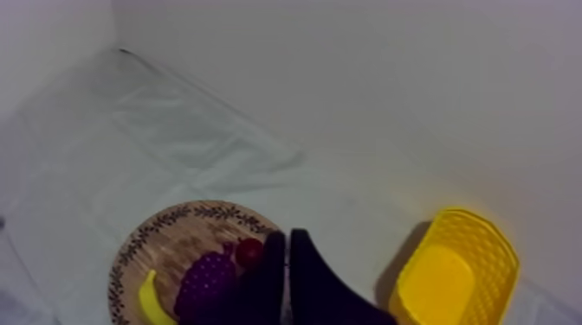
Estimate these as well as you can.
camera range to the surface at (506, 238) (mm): 484
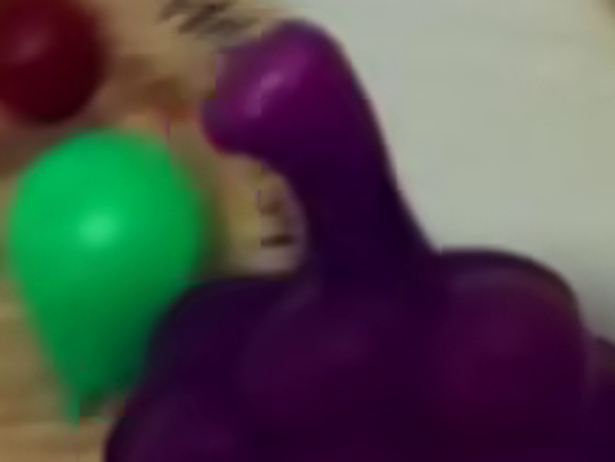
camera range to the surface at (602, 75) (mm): 370
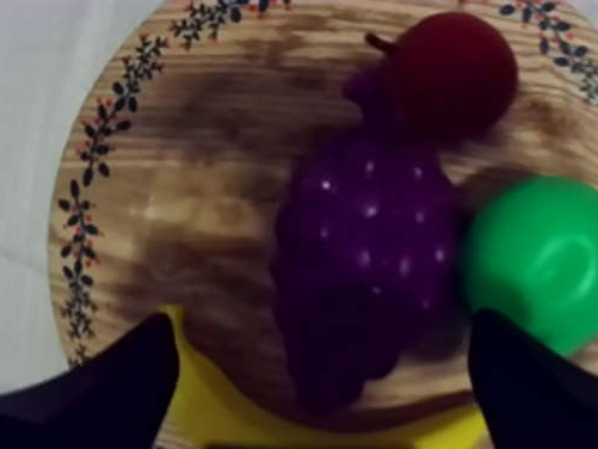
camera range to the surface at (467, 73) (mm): 143
